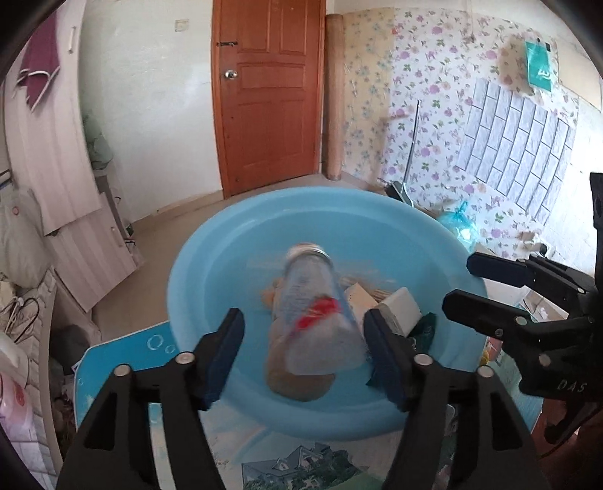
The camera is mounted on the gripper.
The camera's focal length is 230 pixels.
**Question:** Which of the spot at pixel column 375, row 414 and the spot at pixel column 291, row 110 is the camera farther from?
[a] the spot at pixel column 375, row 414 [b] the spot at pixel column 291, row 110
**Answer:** b

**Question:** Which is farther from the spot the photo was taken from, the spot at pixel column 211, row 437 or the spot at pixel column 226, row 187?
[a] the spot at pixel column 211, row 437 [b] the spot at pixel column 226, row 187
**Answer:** b

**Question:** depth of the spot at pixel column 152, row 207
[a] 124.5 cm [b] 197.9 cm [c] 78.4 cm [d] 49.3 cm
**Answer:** a

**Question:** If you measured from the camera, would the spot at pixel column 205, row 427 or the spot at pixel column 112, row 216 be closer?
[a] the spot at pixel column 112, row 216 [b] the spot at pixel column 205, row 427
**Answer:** b

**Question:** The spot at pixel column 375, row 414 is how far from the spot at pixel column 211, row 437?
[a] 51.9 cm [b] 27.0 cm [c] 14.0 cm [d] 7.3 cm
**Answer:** c

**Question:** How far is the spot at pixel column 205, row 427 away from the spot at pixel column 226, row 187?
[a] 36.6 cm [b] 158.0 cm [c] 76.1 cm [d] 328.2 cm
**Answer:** b

